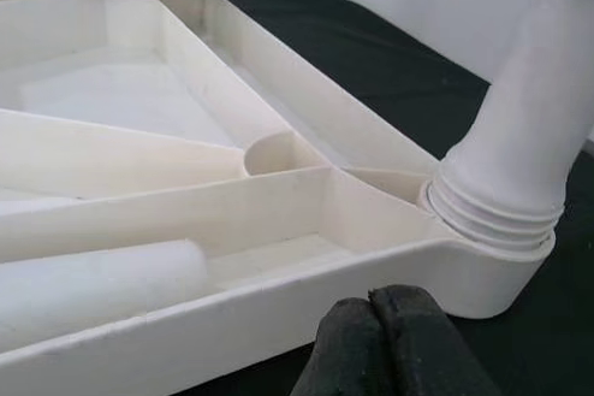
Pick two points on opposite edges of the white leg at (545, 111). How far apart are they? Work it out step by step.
Physical span ≈ 3.9 cm
Edges: (491, 85), (590, 133)
Apparent span = √((590 - 491)² + (133 - 85)²) = 110 px
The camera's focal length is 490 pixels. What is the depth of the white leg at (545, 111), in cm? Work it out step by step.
Distance = focal length × physical span / apparent span = 490 × 3.9 / 110 = 17.4 cm
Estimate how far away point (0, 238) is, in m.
0.15
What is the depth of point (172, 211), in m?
0.18
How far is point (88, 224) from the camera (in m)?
0.17
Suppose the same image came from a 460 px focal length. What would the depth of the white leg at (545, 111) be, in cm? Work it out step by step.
Distance = focal length × physical span / apparent span = 460 × 3.9 / 110 = 16.3 cm
